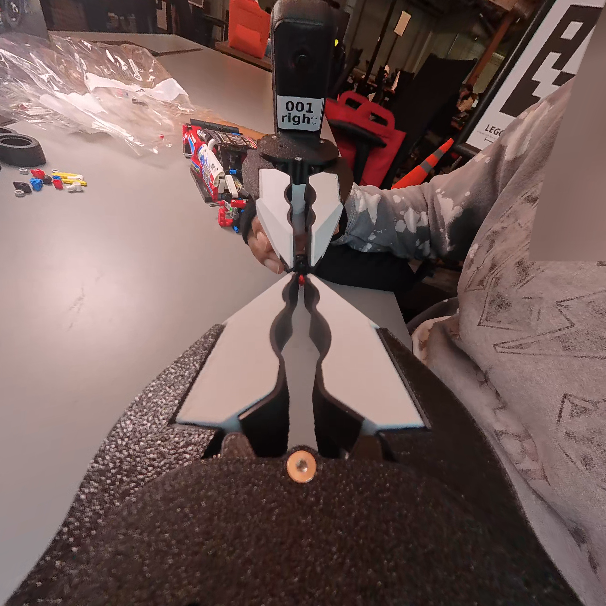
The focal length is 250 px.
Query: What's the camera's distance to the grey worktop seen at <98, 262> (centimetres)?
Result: 25
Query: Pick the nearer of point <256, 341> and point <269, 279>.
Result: point <256, 341>
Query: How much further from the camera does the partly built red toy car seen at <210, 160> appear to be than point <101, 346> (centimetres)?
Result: 18
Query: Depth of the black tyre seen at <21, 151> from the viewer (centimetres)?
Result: 31
